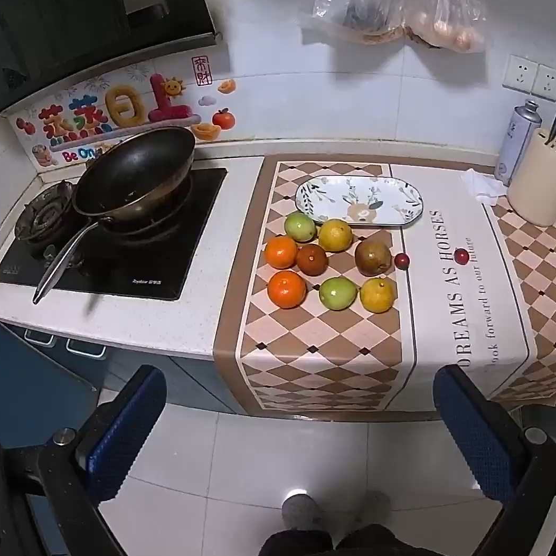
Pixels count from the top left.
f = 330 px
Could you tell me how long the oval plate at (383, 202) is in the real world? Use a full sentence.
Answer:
The estimated length of the oval plate at (383, 202) is 11 inches.
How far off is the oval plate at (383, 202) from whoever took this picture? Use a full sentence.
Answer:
The scene depth at the oval plate at (383, 202) is 27 inches.
